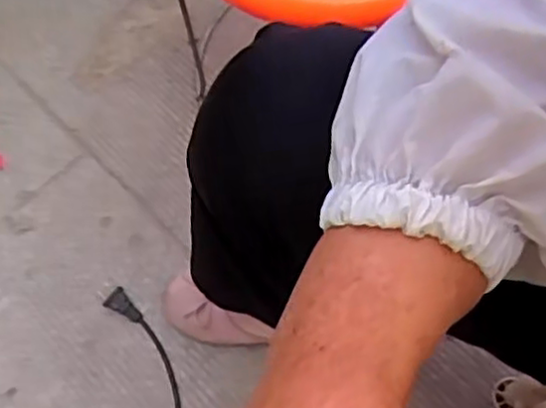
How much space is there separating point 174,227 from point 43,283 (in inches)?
6.07

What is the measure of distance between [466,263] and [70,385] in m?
0.604

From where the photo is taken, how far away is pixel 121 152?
0.838 metres

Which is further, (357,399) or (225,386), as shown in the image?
(225,386)

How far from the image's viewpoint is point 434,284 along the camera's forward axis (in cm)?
22.8

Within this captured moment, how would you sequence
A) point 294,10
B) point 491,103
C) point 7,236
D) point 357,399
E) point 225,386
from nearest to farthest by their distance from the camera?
point 357,399, point 491,103, point 294,10, point 225,386, point 7,236

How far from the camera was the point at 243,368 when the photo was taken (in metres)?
0.729

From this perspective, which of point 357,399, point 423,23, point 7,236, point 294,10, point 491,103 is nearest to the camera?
point 357,399

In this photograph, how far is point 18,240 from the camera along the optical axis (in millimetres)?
811

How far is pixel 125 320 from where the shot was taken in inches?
30.03

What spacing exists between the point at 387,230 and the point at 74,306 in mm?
610

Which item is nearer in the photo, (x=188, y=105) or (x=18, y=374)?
(x=18, y=374)

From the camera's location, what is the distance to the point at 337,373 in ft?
0.697

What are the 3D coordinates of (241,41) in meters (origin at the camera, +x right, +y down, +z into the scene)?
(-0.038, -0.199, 0.860)

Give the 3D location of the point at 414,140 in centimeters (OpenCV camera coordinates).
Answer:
(4.8, -2.2, 23.7)

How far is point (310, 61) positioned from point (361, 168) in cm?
13.8

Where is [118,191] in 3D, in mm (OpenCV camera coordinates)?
(-177, -15, 823)

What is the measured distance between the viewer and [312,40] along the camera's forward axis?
1.186ft

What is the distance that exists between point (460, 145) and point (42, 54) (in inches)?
30.68

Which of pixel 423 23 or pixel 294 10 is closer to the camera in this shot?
pixel 423 23

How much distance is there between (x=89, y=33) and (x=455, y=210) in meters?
0.805

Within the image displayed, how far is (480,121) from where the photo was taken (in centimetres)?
23.1

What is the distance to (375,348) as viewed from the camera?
0.703ft
